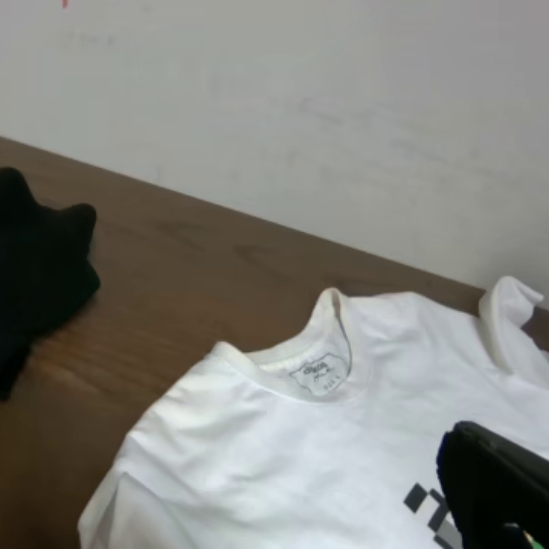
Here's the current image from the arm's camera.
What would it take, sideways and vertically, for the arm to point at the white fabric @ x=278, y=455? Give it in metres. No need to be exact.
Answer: I'd say 0.04 m to the right and 0.17 m down.
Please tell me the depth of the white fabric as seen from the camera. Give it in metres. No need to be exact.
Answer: Estimated at 0.31 m.
